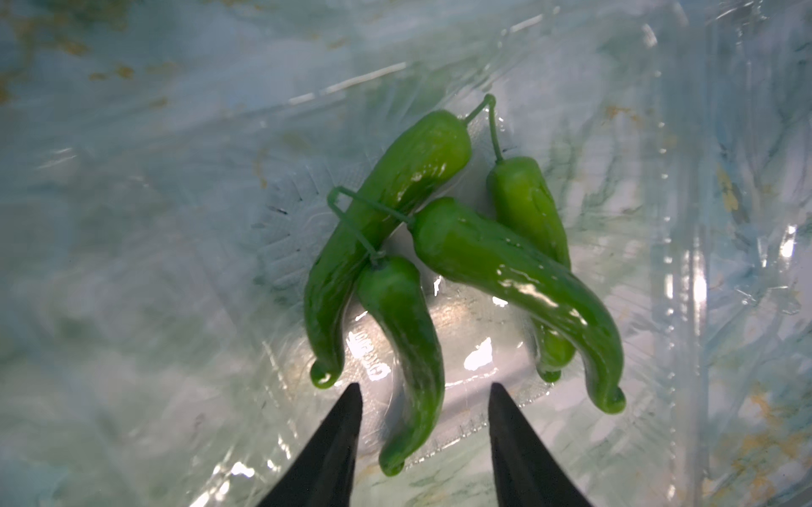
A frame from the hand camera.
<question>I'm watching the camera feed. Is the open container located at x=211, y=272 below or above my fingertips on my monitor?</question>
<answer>above</answer>
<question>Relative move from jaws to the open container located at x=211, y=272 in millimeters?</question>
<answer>left: 71 mm, up: 35 mm and forward: 20 mm</answer>
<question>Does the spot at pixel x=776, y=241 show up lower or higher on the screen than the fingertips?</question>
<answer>higher</answer>
